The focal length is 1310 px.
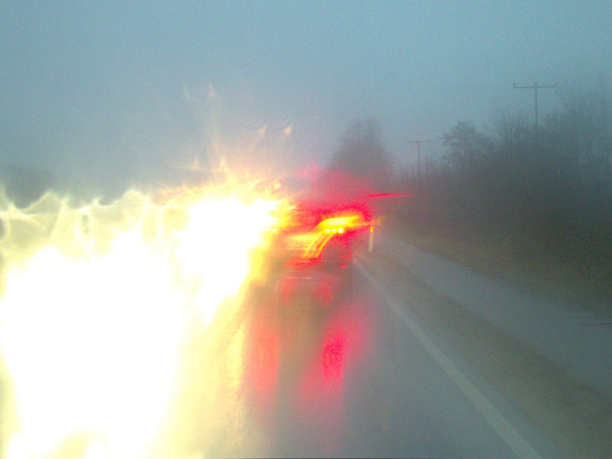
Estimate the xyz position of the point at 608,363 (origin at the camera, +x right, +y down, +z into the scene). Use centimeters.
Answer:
(328, 145, 1418)

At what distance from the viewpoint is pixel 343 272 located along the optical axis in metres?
21.0

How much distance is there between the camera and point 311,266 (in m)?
21.0

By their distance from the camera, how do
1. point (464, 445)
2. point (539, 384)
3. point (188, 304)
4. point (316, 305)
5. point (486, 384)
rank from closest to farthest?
point (464, 445), point (486, 384), point (539, 384), point (188, 304), point (316, 305)

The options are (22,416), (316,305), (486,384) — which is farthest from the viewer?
(316,305)

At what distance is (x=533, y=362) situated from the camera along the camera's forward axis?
46.5ft

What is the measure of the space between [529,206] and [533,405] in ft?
83.4

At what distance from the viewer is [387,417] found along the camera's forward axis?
9649 mm

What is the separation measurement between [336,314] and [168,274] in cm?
518

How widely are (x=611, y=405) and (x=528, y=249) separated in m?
25.0

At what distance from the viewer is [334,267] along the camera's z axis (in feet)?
68.8

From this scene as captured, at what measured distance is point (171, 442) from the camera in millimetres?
8672

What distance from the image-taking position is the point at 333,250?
69.2ft

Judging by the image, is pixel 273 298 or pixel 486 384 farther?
pixel 273 298

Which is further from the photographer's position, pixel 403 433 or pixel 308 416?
pixel 308 416

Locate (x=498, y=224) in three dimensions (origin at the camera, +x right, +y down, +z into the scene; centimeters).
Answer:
(715, -17, 4858)

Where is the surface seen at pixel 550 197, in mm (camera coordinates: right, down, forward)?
(6388, -825, 34199)

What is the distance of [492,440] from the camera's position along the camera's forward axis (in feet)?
27.9

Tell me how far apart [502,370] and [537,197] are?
2258 centimetres

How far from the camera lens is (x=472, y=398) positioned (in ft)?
34.3

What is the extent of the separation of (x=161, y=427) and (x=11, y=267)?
32872 millimetres

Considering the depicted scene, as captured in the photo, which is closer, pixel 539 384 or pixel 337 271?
pixel 539 384

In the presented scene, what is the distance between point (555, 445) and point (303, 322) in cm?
1227
